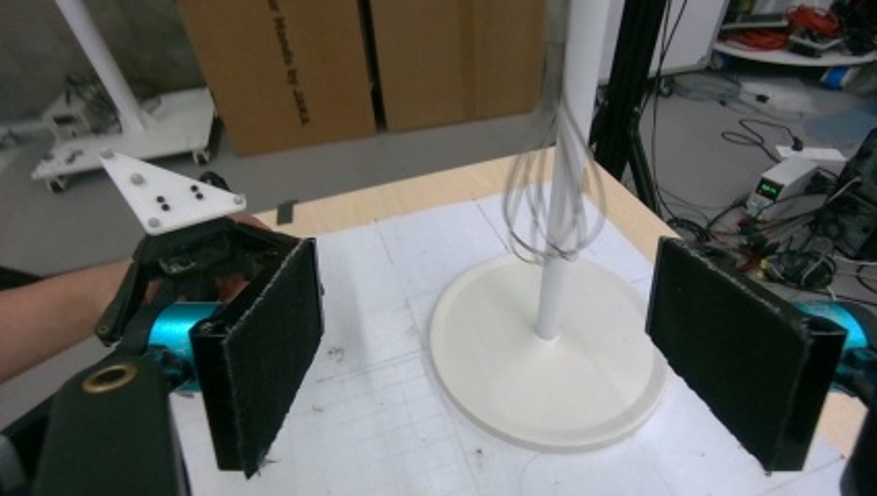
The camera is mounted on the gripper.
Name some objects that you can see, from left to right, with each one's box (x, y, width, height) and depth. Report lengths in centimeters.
- white wheeled stand: [31, 0, 184, 192]; 201.3 cm
- cardboard box: [178, 0, 198, 155]; 174.8 cm
- cardboard box: [370, 0, 174, 130]; 186.4 cm
- white round-base stand: [430, 256, 236, 197]; 36.4 cm
- blue tape roll: [709, 52, 25, 18]; 238.4 cm
- white power adapter: [745, 157, 72, 64]; 138.8 cm
- black electronic device: [815, 130, 62, 130]; 132.0 cm
- blue tape roll: [823, 66, 25, 23]; 220.1 cm

